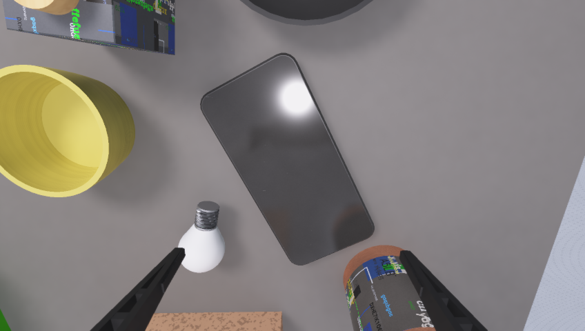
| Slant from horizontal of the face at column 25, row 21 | 0 deg |
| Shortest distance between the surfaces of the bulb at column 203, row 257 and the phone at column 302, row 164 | 1.0in |
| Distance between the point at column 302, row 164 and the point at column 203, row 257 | 3.9in |
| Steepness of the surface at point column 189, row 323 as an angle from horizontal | 90 deg |
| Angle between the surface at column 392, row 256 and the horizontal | 89 deg |
